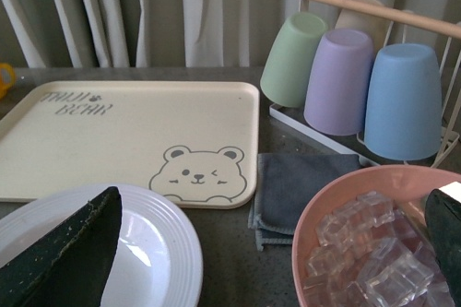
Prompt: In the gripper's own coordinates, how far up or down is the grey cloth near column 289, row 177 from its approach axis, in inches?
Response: 7.9 in down.

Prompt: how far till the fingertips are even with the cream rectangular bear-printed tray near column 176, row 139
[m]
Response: 0.345 m.

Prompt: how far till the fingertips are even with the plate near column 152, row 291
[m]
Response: 0.119 m.

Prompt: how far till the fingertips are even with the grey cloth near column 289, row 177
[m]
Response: 0.252 m.

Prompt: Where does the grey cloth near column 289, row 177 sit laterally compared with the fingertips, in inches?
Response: 1.7 in to the right.

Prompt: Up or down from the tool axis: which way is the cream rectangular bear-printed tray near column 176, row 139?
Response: Down.

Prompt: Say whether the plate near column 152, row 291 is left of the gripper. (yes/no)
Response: Yes.

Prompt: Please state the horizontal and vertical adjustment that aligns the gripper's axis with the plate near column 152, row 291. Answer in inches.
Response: 3.4 in to the left, then 8.5 in down.

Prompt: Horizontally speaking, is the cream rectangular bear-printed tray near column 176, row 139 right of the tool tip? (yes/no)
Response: No.

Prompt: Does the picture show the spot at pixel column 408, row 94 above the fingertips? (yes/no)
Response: Yes.

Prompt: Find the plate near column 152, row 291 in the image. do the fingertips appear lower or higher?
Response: Higher.

